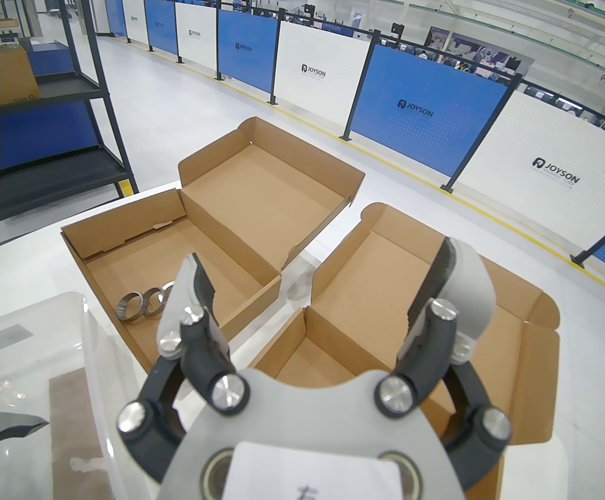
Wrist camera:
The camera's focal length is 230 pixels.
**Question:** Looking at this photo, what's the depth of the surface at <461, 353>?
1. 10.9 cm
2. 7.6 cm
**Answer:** 2

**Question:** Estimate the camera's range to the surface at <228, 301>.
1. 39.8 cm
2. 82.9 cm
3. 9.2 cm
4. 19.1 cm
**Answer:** 1

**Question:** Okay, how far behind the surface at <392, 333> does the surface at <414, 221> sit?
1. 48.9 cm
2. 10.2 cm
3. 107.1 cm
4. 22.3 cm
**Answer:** 2

